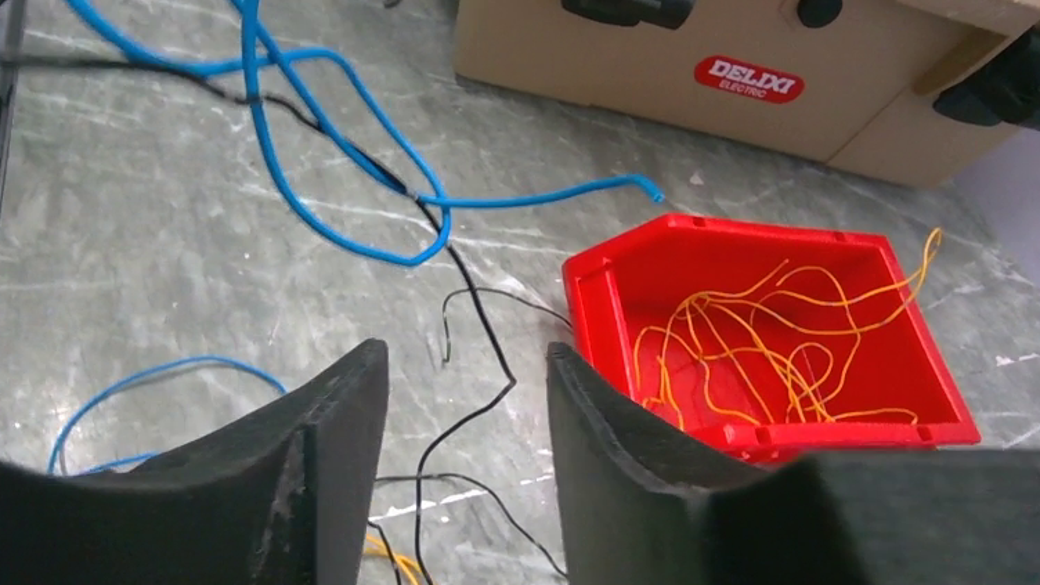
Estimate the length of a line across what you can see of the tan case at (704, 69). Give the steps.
True size ≈ 32.3 cm
Edge pixels: (457, 69), (975, 69)
Size in pixels = 975 - 457 = 518 px
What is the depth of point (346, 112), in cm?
39.7
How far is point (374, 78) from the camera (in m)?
0.419
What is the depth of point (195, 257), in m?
0.320
